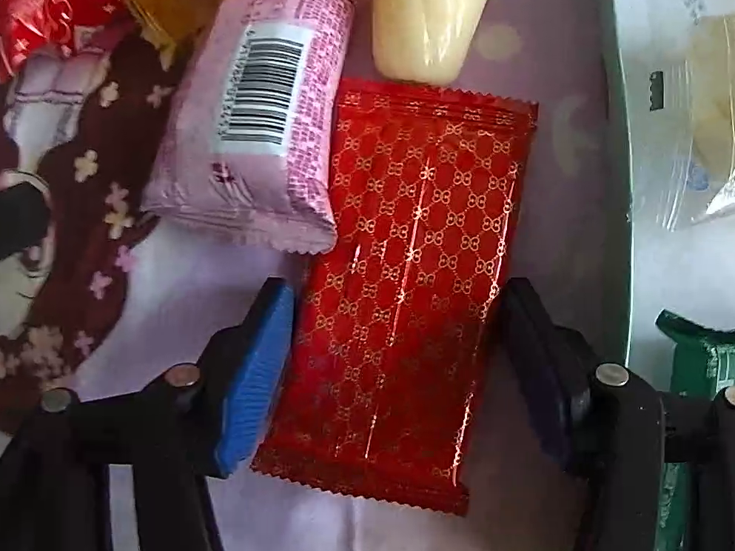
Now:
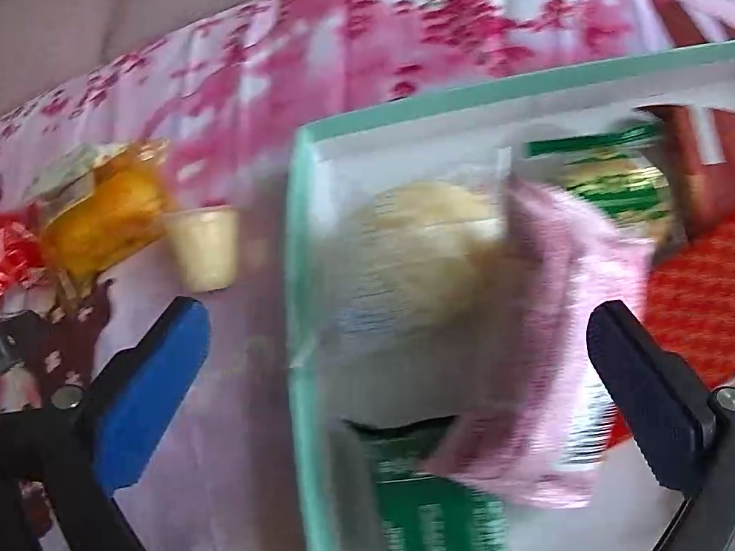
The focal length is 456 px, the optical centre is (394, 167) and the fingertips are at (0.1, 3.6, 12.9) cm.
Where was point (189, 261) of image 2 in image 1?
[410, 20]
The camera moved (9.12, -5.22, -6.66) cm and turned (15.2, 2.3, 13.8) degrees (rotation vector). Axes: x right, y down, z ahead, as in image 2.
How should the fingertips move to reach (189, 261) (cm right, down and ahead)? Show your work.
Same point in image 1: (410, 20)
Lens distortion: too large to triangulate
Depth ≈ 19.6 cm
Right of the camera ≈ -9.6 cm
Down from the camera ≈ 4.4 cm
Offset = (right, down, depth) − fingertips = (-9.6, 4.4, 19.6) − (0.1, 3.6, 12.9) = (-9.7, 0.8, 6.7) cm
Would the fingertips close on that exact spot? no
